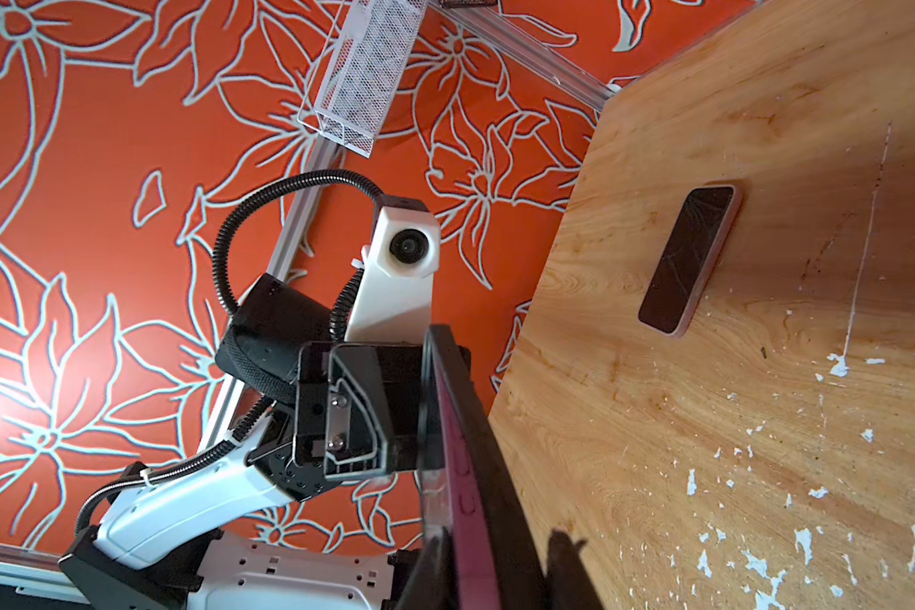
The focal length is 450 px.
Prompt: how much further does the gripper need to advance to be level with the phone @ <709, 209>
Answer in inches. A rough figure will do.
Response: 15

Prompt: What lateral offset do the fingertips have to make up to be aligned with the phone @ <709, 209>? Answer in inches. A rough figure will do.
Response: 8 right

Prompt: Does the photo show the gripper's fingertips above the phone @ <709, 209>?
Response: no

